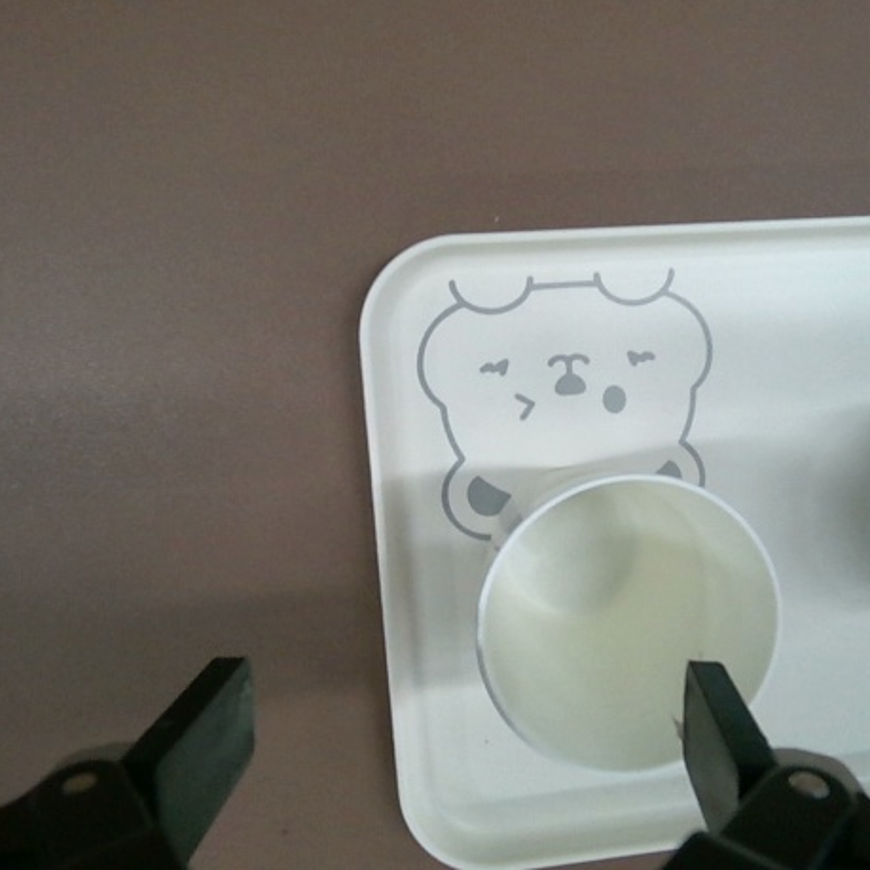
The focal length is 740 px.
Question: Tell me if the tray at column 825, row 353 is on the left or right side of the fingertips as seen in the image.
Answer: right

Question: to avoid bumping into the cup at column 628, row 577, should the gripper go left or right?
Answer: left

Question: Considering only the image's vertical axis, to reach the cup at column 628, row 577, which way does the tray at column 825, row 353 need to move?
Answer: down

Question: Would 20 cm of travel straight ahead put the fingertips further forward than the cup at column 628, row 577?
Answer: Yes

